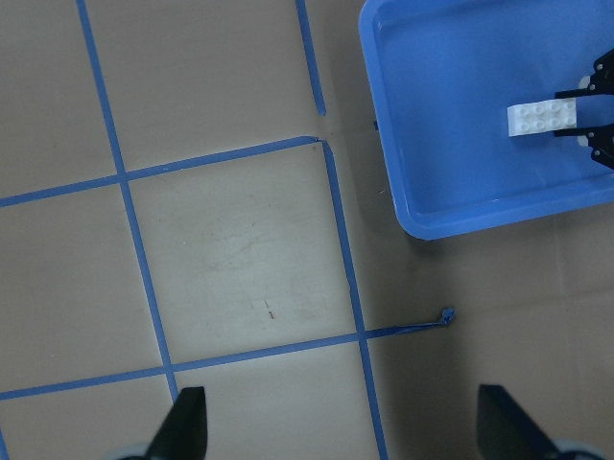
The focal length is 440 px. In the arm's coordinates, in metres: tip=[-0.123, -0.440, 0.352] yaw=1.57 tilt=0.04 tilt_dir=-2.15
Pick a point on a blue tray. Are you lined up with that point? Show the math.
Blue tray: pixel (451, 61)
Going straight down, the gripper lands at: (333, 252)
Gap right in the picture ~ 0.133 m
Gap up in the picture ~ 0.209 m
Picture right, in the arm's axes = (cos(yaw), sin(yaw)) = (cos(1.57), sin(1.57)) = (0.001, 1.000)
Picture up, in the arm's axes = (-sin(yaw), cos(yaw)) = (-1.000, 0.001)
Move = gap right * picture right + gap up * picture up = 0.133 * (0.001, 1.000) + 0.209 * (-1.000, 0.001) = (-0.209, 0.133) m
Target = tip + move = (-0.123, -0.440) + (-0.209, 0.133) = (-0.332, -0.307) m
Length of the move = sqrt((-0.209)**2 + 0.133**2) = 0.248 m
Lined up (within 0.02 m)? 0.248 >= 0.02, so no
